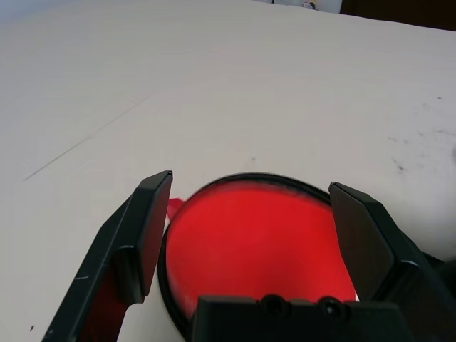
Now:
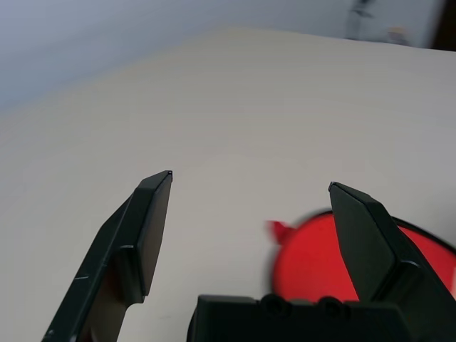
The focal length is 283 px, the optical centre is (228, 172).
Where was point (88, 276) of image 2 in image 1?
on the gripper
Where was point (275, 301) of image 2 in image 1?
on the gripper
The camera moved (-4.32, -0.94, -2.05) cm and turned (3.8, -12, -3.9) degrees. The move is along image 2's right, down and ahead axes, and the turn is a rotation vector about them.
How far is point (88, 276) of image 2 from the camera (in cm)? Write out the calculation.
Match in image 1: it moves with the camera, so can't triangulate
Depth ≈ 6.8 cm
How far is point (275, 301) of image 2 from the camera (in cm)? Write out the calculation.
Match in image 1: it moves with the camera, so can't triangulate
Depth ≈ 6.1 cm
